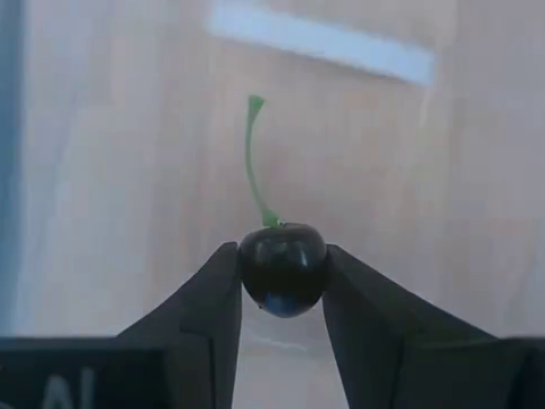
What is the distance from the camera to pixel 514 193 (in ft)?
0.419

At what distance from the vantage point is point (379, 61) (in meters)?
0.135

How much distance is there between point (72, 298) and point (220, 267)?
11.1cm

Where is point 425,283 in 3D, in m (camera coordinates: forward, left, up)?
(0.132, -0.054, -0.028)

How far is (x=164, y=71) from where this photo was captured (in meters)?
0.150

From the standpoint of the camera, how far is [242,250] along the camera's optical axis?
0.319ft

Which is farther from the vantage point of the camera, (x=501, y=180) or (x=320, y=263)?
(x=501, y=180)

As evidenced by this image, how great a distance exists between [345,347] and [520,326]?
7.8cm

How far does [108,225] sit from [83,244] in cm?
1.5

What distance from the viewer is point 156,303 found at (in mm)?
153

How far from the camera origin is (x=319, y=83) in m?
0.139

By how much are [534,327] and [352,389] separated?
0.082m

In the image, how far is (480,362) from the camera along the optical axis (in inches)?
1.70

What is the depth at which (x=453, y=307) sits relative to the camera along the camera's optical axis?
131 mm

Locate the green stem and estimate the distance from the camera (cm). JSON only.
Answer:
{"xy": [250, 157], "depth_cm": 14.3}

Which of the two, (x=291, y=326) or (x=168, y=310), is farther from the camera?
(x=291, y=326)

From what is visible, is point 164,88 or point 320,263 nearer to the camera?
point 320,263

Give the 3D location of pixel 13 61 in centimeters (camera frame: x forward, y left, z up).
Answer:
(16.3, 12.1, 6.6)
